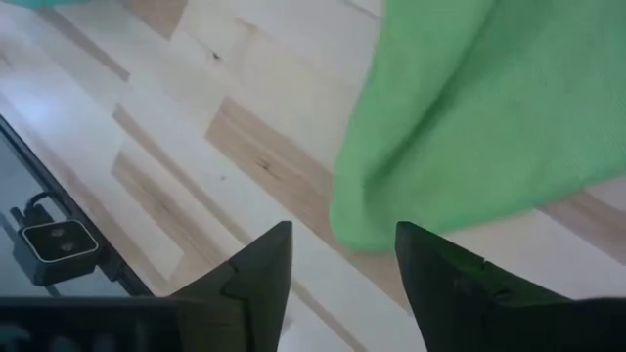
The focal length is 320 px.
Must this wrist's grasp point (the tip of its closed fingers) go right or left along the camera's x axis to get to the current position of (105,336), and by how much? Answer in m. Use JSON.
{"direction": "left", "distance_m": 0.035}

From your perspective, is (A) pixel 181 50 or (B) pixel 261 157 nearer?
(B) pixel 261 157

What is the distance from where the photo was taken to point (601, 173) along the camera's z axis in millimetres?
156

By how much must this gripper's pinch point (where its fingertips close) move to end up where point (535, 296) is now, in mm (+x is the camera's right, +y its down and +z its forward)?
(30, 3, -52)

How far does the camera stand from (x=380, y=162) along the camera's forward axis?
0.600ft

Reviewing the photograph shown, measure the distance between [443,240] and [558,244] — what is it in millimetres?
120

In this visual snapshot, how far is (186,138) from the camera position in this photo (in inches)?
9.96

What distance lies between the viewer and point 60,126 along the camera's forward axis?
0.318 metres

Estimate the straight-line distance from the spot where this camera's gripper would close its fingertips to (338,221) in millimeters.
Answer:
95

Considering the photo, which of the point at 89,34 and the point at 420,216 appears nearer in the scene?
the point at 420,216

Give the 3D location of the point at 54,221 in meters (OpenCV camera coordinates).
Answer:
(-0.249, 0.042, 0.301)

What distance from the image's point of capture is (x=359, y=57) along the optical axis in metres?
0.199

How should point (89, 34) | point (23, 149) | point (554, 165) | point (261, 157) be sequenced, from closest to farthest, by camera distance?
point (554, 165) < point (261, 157) < point (89, 34) < point (23, 149)

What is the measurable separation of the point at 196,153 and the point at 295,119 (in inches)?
3.51

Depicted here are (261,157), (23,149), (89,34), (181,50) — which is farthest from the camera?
(23,149)

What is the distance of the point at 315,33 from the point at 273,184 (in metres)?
0.105

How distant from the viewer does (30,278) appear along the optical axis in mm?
254

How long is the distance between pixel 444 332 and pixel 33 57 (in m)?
0.447

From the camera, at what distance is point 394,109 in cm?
17.6

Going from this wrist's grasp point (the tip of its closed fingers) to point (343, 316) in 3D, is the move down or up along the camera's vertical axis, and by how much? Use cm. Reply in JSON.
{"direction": "down", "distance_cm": 7.3}

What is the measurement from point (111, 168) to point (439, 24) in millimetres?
290

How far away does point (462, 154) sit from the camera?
174 mm

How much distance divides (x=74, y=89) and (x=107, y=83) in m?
0.048

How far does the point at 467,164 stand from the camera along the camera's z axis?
0.174 metres

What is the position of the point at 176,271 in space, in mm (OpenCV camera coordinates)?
(-115, 78, 263)

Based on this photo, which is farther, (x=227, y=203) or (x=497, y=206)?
(x=227, y=203)

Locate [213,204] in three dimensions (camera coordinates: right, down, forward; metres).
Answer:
(-0.078, 0.021, 0.245)
